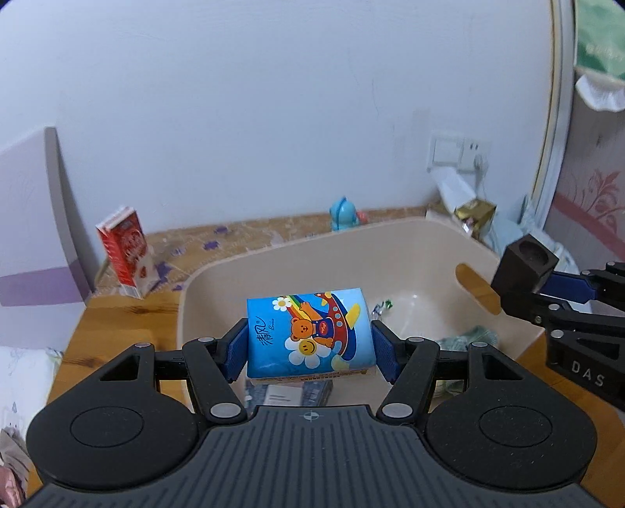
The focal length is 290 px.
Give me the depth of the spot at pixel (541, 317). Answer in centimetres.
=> 13.6cm, roughly.
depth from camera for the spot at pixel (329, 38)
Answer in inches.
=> Maybe 16.3in.
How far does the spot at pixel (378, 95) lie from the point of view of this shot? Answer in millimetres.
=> 488mm or so.
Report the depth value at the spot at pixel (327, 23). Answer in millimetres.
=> The depth is 396mm.
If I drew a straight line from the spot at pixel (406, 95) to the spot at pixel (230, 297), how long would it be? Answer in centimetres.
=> I get 49.2cm.
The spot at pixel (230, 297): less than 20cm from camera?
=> No
